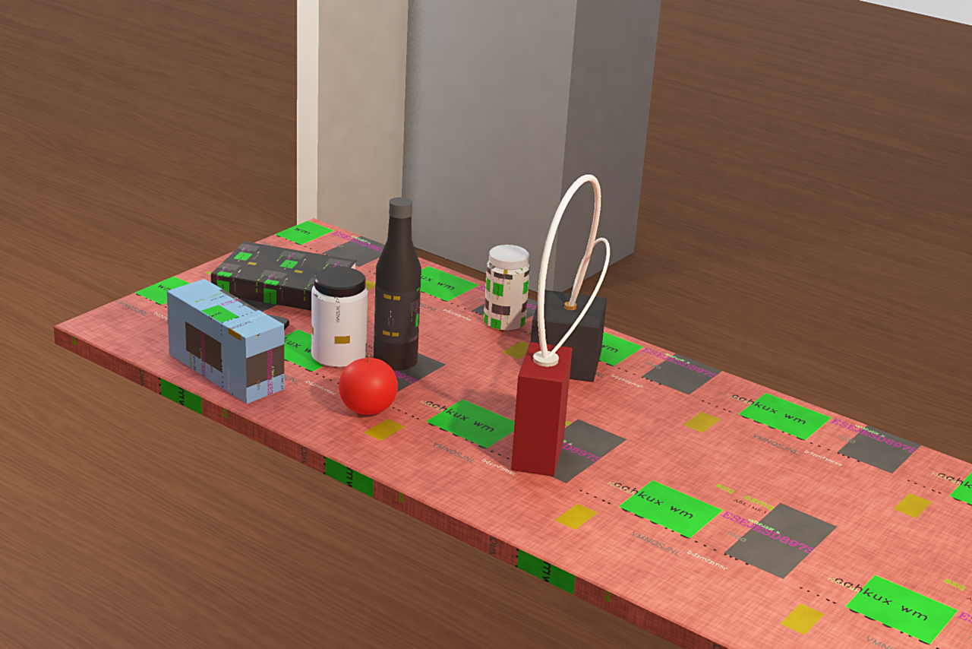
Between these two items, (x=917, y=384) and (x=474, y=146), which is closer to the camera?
(x=917, y=384)

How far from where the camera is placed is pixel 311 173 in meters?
3.65

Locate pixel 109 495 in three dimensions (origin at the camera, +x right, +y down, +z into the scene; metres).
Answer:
(-0.694, 0.314, 2.905)

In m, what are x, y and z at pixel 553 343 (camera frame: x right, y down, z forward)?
(0.090, 0.025, 2.090)

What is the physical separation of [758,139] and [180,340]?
10.090 ft

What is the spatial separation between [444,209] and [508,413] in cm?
188.5

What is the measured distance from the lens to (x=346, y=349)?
6.839 ft

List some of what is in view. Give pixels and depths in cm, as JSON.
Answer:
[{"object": "box", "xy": [226, 340], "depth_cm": 199.5}, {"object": "jar", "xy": [506, 288], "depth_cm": 218.7}]

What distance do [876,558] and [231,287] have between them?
1.00m

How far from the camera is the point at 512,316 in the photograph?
7.244 feet

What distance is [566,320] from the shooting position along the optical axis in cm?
208.0

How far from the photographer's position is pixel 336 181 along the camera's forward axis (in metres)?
3.71

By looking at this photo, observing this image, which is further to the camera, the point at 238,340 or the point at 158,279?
the point at 158,279

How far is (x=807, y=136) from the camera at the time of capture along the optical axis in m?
4.88

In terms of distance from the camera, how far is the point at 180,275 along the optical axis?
2328mm

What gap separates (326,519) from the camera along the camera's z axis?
2.87 meters

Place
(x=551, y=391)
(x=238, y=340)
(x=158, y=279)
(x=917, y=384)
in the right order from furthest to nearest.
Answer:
1. (x=158, y=279)
2. (x=917, y=384)
3. (x=238, y=340)
4. (x=551, y=391)

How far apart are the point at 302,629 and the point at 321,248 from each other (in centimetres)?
63.6
